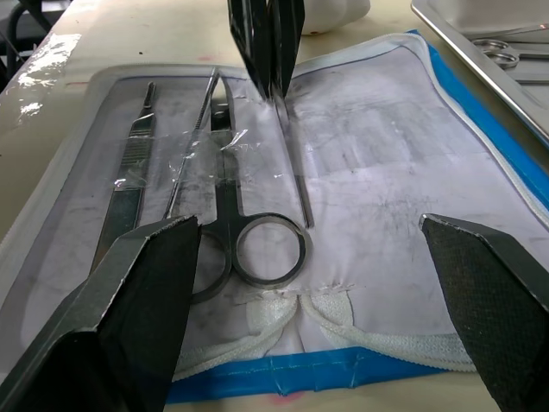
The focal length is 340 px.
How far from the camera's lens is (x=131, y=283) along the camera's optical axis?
0.060 m

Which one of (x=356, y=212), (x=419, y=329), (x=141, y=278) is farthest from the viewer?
(x=356, y=212)

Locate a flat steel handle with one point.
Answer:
(131,163)

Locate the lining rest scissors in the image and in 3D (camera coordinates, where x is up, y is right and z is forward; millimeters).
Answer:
[228, 191], at (5, -16, 115)

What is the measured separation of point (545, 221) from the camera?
0.100 meters

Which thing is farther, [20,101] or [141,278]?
[20,101]

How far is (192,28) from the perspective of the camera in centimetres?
23.6

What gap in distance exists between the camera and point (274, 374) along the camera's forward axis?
79 mm

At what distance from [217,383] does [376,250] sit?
57 mm

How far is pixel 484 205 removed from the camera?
10.9 centimetres

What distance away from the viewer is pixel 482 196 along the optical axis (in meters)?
0.111

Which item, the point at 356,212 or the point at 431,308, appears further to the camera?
the point at 356,212

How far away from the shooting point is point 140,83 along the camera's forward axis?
0.537 ft

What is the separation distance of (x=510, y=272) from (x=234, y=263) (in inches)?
2.62

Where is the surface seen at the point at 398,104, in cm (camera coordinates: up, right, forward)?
(4.4, 5.3, 14.3)

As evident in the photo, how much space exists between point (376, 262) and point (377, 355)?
0.087ft

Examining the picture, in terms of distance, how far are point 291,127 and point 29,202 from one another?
98 mm

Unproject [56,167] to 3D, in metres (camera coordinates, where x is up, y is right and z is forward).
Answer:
(0.014, -0.079, 0.120)

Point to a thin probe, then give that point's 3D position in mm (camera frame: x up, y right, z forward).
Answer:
[192,146], at (23, -32, 130)

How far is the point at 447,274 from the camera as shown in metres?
0.078
